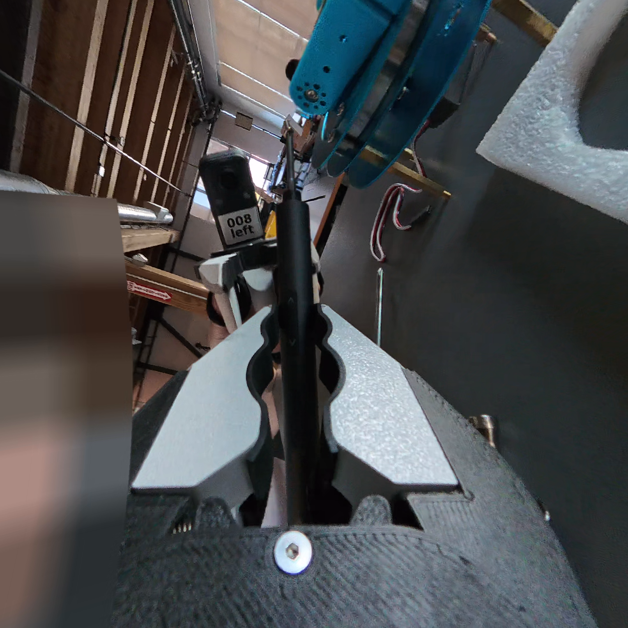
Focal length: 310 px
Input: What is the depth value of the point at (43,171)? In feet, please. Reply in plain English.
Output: Roughly 11.0 feet from the viewpoint.
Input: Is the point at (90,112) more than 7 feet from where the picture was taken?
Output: Yep
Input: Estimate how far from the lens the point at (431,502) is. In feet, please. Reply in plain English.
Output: Roughly 0.2 feet.
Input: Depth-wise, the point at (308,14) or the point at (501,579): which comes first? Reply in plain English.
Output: The point at (501,579), by the look of it.
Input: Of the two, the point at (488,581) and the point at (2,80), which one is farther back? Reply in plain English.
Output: That's the point at (2,80).
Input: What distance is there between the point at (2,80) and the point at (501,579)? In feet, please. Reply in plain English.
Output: Around 12.3 feet, point to point.
